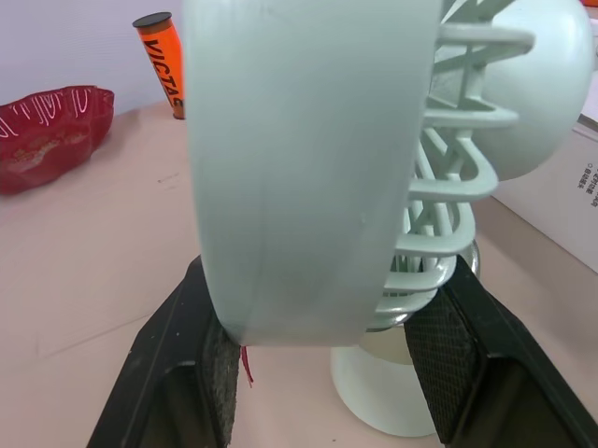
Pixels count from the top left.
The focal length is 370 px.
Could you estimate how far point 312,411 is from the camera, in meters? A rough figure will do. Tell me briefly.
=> The camera sees point 312,411 at a depth of 0.20 m.
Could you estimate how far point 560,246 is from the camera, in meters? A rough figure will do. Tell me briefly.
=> The camera sees point 560,246 at a depth of 0.25 m.
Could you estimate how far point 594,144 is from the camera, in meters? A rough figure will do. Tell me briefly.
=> The camera sees point 594,144 at a depth of 0.20 m.
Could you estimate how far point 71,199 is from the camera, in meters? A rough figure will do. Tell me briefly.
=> The camera sees point 71,199 at a depth of 0.40 m.
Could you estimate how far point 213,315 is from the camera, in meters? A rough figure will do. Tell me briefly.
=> The camera sees point 213,315 at a depth of 0.06 m.
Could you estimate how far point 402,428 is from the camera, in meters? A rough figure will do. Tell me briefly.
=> The camera sees point 402,428 at a depth of 0.18 m.
